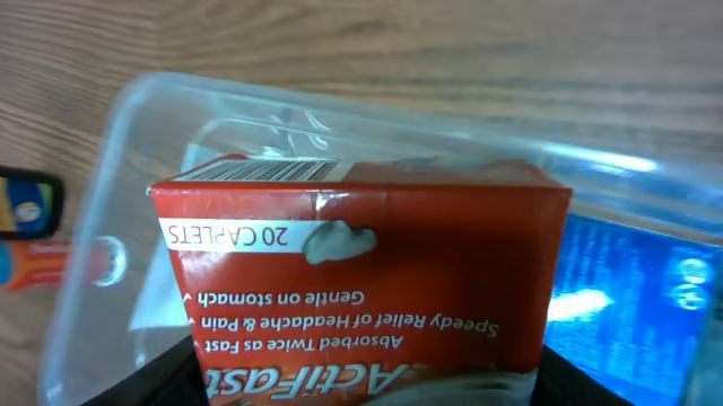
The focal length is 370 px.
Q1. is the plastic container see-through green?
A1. no, it's clear

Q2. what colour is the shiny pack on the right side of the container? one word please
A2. blue

Q3. Estimate how far from the lens the box at pixel (362, 271) is. Report lengths in cm. A rough figure will do.
A3. Approx. 6 centimeters.

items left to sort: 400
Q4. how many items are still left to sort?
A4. there are 400 items left to sort.

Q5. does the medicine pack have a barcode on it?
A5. yes, there's a barcode on it.

Q6. How far from the camera would you say point (37, 36) is in cm? A rough figure will do.
A6. Approx. 31 centimeters.

Q7. 6.1 centimeters — is point (551, 344) closer than that to the camera? True or false?
A7. False.

